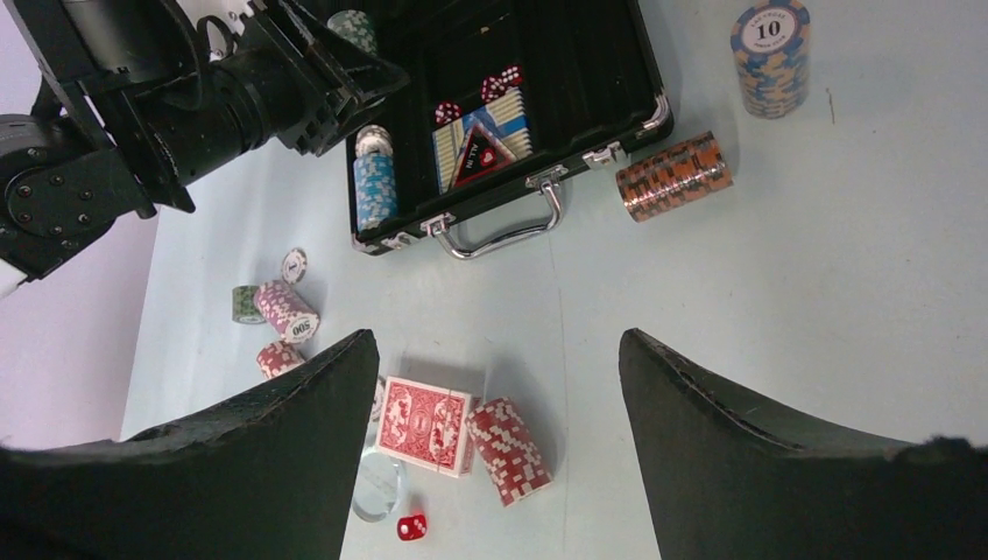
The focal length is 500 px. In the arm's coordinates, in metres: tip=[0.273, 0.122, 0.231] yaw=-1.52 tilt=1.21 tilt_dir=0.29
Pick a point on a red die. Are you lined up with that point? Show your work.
Red die: at (413, 527)
Spot straight below the gripper: (678, 378)
Gap right in the image ≈ -0.213 m
Gap up in the image ≈ -0.110 m
Image right, in the arm's axes = (cos(yaw), sin(yaw)) = (cos(-1.52), sin(-1.52)) = (0.051, -0.999)
Image up, in the arm's axes = (-sin(yaw), cos(yaw)) = (0.999, 0.051)
Move = gap right * image right + gap up * image up = -0.213 * (0.051, -0.999) + (-0.110) * (0.999, 0.051) = (-0.121, 0.207) m
New position = tip + move = (0.273, 0.122) + (-0.121, 0.207) = (0.152, 0.329) m
Distance to move = sqrt((-0.121)^2 + 0.207^2) = 0.240 m
Lined up (within 0.02 m)? 0.240 >= 0.02, so no
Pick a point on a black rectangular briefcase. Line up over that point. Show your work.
Black rectangular briefcase: at (598, 113)
Spot straight below the gripper: (678, 378)
Gap right in the image ≈ -0.032 m
Gap up in the image ≈ 0.193 m
Image right, in the arm's axes = (cos(yaw), sin(yaw)) = (cos(-1.52), sin(-1.52)) = (0.051, -0.999)
Image up, in the arm's axes = (-sin(yaw), cos(yaw)) = (0.999, 0.051)
Move = gap right * image right + gap up * image up = -0.032 * (0.051, -0.999) + 0.193 * (0.999, 0.051) = (0.191, 0.042) m
New position = tip + move = (0.273, 0.122) + (0.191, 0.042) = (0.464, 0.164) m
Distance to move = sqrt(0.191^2 + 0.042^2) = 0.196 m
Lined up before the move (within 0.02 m)? 0.196 >= 0.02, so no
